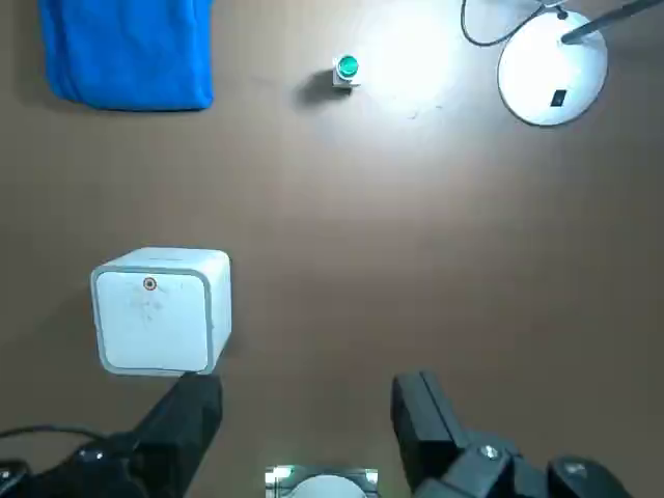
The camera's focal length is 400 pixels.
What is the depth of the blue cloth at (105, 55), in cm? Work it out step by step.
Actual size ≈ 20.8 cm
Edges: (46, 55), (210, 55)
Size in the image = 210 - 46 = 164 px
Distance = focal length * actual size / size in the image = 400 * 20.8 / 164 = 50.7 cm
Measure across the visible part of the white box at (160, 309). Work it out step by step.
Actual size ≈ 17.2 cm
Edges: (160, 248), (160, 375)
Size in the image = 375 - 248 = 127 px
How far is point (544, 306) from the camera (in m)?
0.621
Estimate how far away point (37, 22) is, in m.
0.520
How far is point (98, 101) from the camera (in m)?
0.523
